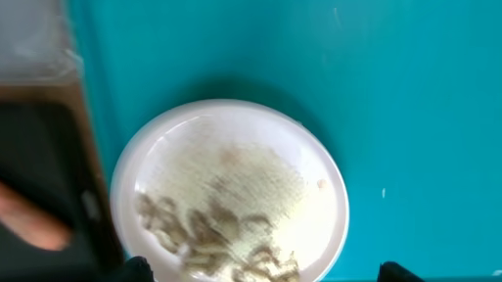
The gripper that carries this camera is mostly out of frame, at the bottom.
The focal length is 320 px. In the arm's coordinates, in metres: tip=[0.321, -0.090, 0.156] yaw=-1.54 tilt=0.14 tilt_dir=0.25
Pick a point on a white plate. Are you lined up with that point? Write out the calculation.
White plate: pixel (243, 122)
Where the gripper would land: (270, 141)
Offset right in the image ~ -0.021 m
Offset up in the image ~ 0.016 m
Image right, in the arm's axes = (cos(yaw), sin(yaw)) = (cos(-1.54), sin(-1.54)) = (0.031, -1.000)
Image up, in the arm's axes = (-sin(yaw), cos(yaw)) = (1.000, 0.031)
Move = offset right * image right + offset up * image up = -0.021 * (0.031, -1.000) + 0.016 * (1.000, 0.031) = (0.015, 0.021) m
New position = tip + move = (0.321, -0.090) + (0.015, 0.021) = (0.336, -0.069) m
Length of the move = sqrt(0.015**2 + 0.021**2) = 0.026 m
Lined up (within 0.02 m)? 0.026 >= 0.02, so no
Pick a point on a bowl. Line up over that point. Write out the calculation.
Bowl: pixel (169, 170)
Where the gripper would land: (270, 141)
Offset right in the image ~ -0.081 m
Offset up in the image ~ -0.027 m
Image right, in the arm's axes = (cos(yaw), sin(yaw)) = (cos(-1.54), sin(-1.54)) = (0.031, -1.000)
Image up, in the arm's axes = (-sin(yaw), cos(yaw)) = (1.000, 0.031)
Move = offset right * image right + offset up * image up = -0.081 * (0.031, -1.000) + (-0.027) * (1.000, 0.031) = (-0.030, 0.080) m
New position = tip + move = (0.321, -0.090) + (-0.030, 0.080) = (0.291, -0.010) m
Length of the move = sqrt((-0.030)**2 + 0.080**2) = 0.085 m
Lined up to begin with (within 0.02 m)? 0.085 >= 0.02, so no
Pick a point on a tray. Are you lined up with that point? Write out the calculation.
Tray: pixel (422, 72)
Where the gripper would land: (270, 141)
Offset right in the image ~ 0.110 m
Offset up in the image ~ 0.052 m
Image right, in the arm's axes = (cos(yaw), sin(yaw)) = (cos(-1.54), sin(-1.54)) = (0.031, -1.000)
Image up, in the arm's axes = (-sin(yaw), cos(yaw)) = (1.000, 0.031)
Move = offset right * image right + offset up * image up = 0.110 * (0.031, -1.000) + 0.052 * (1.000, 0.031) = (0.055, -0.108) m
New position = tip + move = (0.321, -0.090) + (0.055, -0.108) = (0.376, -0.198) m
Length of the move = sqrt(0.055**2 + (-0.108)**2) = 0.121 m
Lined up (within 0.02 m)? 0.121 >= 0.02, so no
